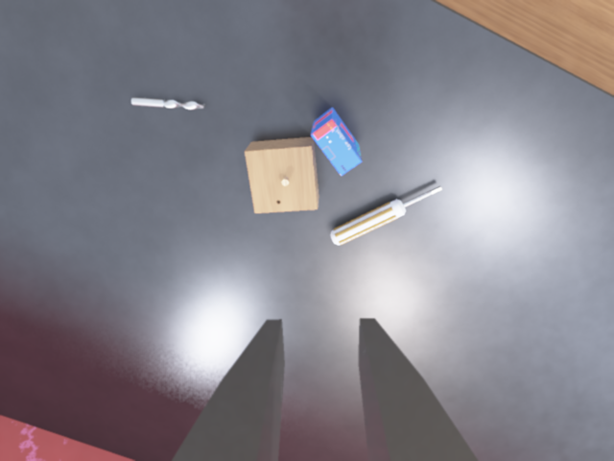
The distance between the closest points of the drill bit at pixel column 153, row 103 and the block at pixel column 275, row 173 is 5 cm.
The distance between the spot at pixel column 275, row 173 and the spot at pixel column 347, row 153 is 7 cm.
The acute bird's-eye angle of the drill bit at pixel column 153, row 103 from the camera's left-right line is 3 degrees.
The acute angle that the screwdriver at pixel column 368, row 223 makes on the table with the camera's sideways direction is 30 degrees.
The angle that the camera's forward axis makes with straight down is 26 degrees.
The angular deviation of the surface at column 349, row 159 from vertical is 90 degrees.
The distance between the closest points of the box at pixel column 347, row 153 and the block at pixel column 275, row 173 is 1 cm.
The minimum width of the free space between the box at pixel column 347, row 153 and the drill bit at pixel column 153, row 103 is 10 cm.
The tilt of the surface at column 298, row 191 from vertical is 90 degrees.
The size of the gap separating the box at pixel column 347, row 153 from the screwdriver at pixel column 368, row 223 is 6 cm.
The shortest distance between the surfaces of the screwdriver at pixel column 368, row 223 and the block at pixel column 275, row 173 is 4 cm.
